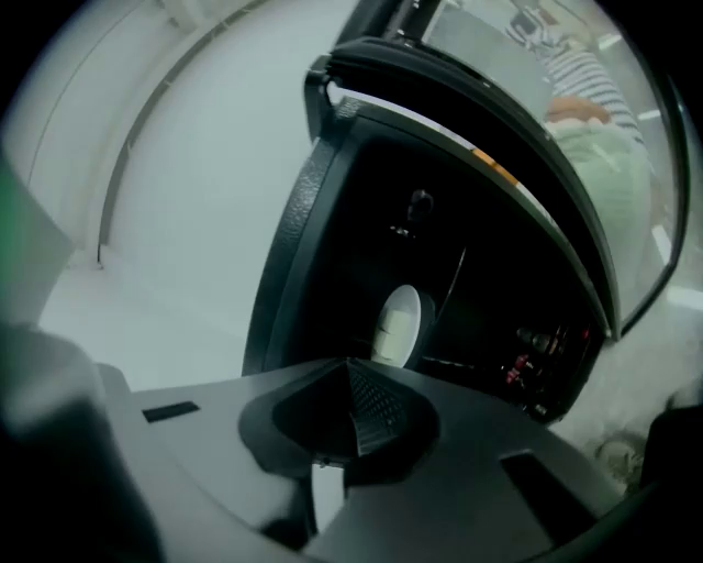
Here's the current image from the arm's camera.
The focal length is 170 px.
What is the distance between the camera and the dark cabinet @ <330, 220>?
That's 104 mm.

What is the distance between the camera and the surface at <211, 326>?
That's 558 mm.

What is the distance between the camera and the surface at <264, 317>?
That's 108 mm.

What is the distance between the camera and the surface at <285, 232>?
That's 102 mm.

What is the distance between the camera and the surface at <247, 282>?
That's 542 mm.

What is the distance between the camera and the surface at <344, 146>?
That's 95 mm.

